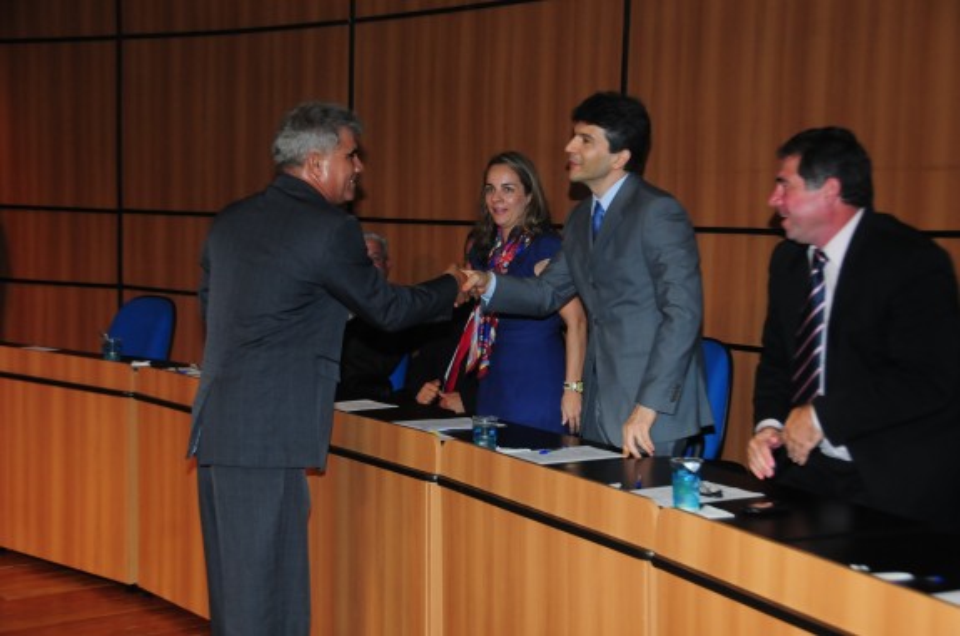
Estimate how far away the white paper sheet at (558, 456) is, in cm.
319.2
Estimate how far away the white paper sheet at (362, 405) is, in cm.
400.0
